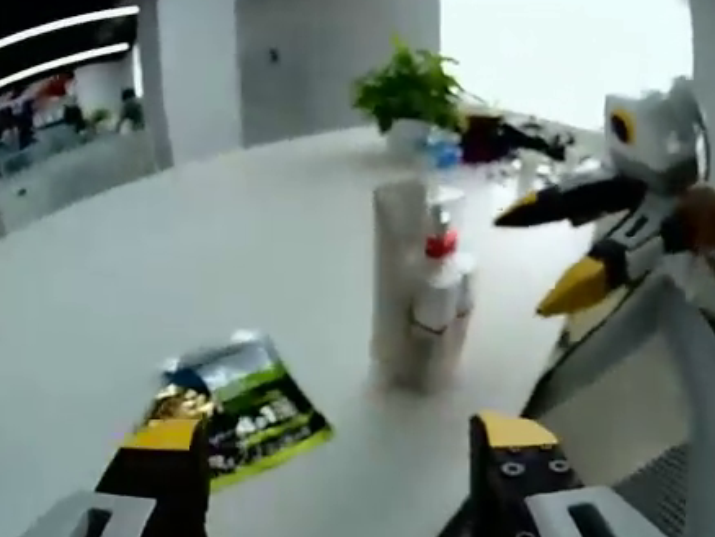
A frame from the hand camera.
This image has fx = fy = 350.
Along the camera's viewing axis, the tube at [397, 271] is 9 in out.
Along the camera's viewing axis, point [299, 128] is 117 in out.
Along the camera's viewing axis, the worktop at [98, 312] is 15 in out.
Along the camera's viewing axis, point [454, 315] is 10 in out.
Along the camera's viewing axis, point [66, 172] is 33 in out.
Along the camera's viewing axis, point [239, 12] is 104 in out.
